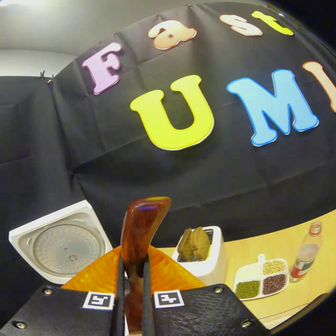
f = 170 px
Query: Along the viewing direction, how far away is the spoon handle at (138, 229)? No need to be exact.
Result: 92 mm.
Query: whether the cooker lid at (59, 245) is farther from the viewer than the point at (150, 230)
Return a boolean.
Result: True
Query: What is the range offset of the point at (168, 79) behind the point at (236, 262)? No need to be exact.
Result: 194 mm.
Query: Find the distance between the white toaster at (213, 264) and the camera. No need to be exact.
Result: 322 mm.
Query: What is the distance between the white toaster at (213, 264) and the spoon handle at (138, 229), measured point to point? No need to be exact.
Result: 335 mm.
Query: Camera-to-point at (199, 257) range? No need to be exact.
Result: 361 mm.
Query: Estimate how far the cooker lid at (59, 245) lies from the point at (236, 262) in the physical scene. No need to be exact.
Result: 551 mm.
